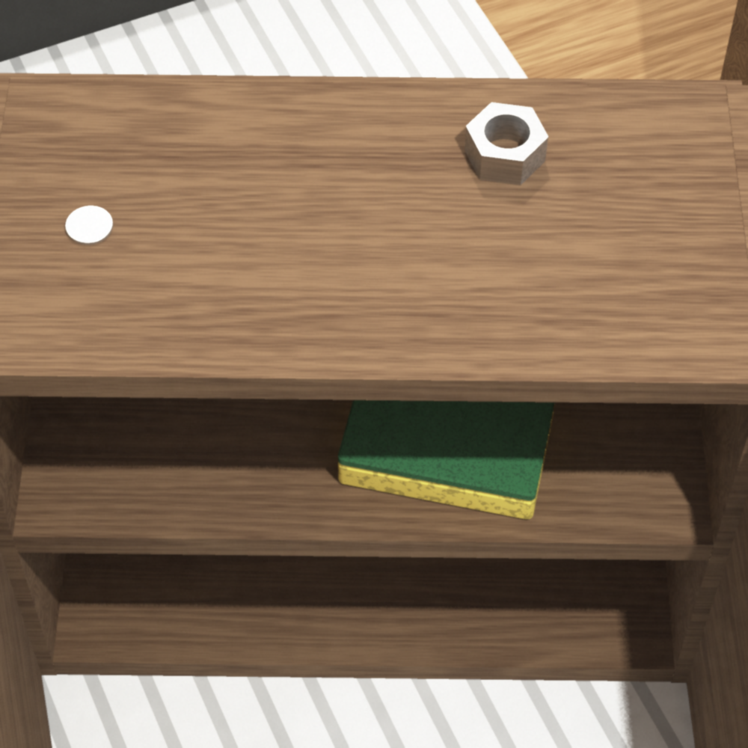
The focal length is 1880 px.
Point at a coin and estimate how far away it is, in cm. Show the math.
Location: (89, 225)
Endpoints: (66, 225), (112, 225)
Apparent size = 112 − 66 = 46 px
Real size ≈ 2.0 cm
Depth = focal length × real size ÷ apparent size = 1880 × 2.0 ÷ 46 = 81.7 cm
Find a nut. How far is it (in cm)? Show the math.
Location: (509, 128)
Endpoints: (465, 138), (546, 149)
Apparent size = √((546 − 465)² + (149 − 138)²) = 82 px
Real size ≈ 3.6 cm
Depth = focal length × real size ÷ apparent size = 1880 × 3.6 ÷ 82 = 82.5 cm
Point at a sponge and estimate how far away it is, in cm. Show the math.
Location: (449, 451)
Endpoints: (346, 423), (543, 461)
Apparent size = √((543 − 346)² + (461 − 423)²) = 201 px
Real size ≈ 9.6 cm
Depth = focal length × real size ÷ apparent size = 1880 × 9.6 ÷ 201 = 89.8 cm
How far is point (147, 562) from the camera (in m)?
1.049
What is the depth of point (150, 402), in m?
0.944
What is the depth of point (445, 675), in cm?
102.2
